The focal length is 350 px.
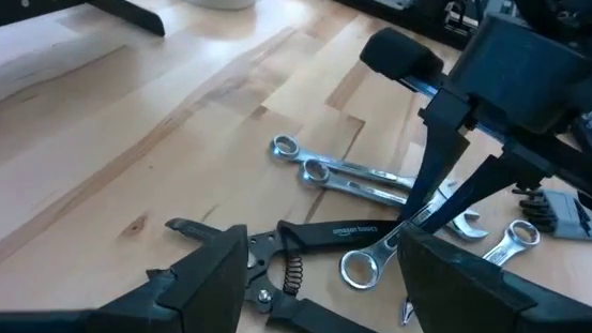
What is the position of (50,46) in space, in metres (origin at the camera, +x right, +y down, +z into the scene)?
(-0.213, -0.104, 0.300)

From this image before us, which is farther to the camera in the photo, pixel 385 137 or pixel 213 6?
pixel 213 6

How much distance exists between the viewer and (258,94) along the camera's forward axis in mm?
316

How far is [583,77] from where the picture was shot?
148 mm

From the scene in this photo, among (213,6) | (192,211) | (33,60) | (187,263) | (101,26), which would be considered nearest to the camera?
(187,263)

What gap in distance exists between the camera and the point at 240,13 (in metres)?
0.435

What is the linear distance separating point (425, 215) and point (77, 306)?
0.210 m

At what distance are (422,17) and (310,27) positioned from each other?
178 millimetres

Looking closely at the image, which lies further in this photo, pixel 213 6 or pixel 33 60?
pixel 213 6

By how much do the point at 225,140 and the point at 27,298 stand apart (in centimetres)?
15.1

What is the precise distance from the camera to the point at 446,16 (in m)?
0.519

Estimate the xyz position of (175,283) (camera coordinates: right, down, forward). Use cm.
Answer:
(-2.3, 2.3, 6.6)

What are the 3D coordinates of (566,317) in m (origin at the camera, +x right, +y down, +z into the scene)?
(0.043, 0.024, 0.053)

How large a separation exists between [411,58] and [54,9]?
11.88 inches

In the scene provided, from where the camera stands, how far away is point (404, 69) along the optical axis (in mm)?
222

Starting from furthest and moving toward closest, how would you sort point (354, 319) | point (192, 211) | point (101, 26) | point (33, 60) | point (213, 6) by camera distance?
point (213, 6)
point (101, 26)
point (33, 60)
point (192, 211)
point (354, 319)

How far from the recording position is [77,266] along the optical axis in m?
0.170

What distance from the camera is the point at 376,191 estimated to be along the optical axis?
255 millimetres

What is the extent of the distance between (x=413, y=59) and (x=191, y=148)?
0.161 meters

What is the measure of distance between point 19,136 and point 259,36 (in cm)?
25.9

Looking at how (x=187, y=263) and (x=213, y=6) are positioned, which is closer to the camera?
(x=187, y=263)

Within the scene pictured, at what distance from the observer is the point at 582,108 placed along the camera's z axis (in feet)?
0.486

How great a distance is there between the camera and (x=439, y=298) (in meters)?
0.081
